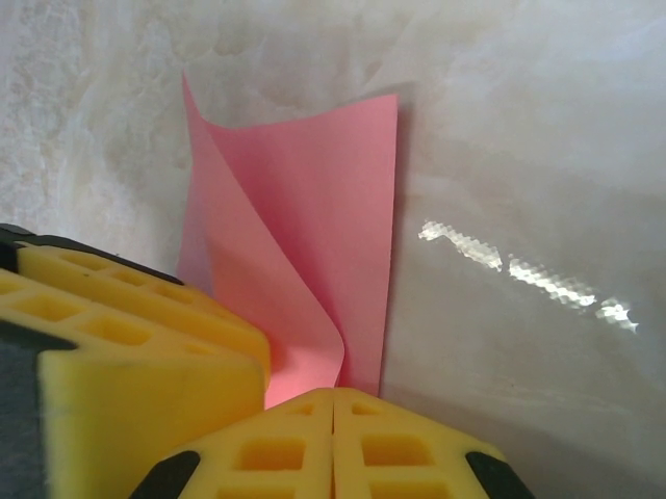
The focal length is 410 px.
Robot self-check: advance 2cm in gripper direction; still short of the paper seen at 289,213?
yes

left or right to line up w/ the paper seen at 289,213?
left

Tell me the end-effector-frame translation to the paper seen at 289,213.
1.3cm left, 3.3cm up, 3.8cm forward

